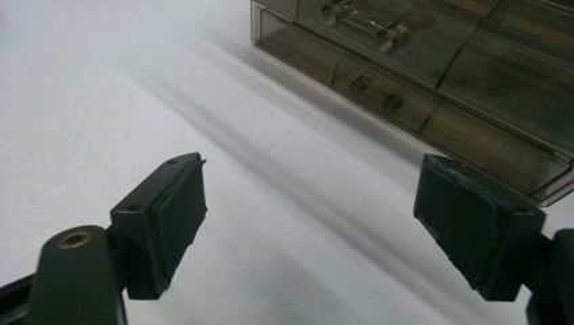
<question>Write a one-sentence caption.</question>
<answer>An open black gripper faces a clear, smoky plastic drawer unit on a white surface.</answer>
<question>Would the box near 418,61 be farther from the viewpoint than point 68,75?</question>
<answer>No.</answer>
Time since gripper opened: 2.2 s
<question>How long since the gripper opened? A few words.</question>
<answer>2.2 s</answer>
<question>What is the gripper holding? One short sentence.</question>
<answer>The gripper isn't holding anything.</answer>
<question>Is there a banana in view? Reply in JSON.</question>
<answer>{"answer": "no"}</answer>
